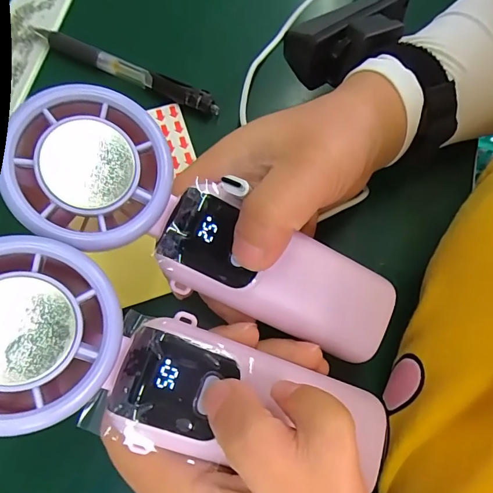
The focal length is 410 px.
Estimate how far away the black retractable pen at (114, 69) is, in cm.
27.1
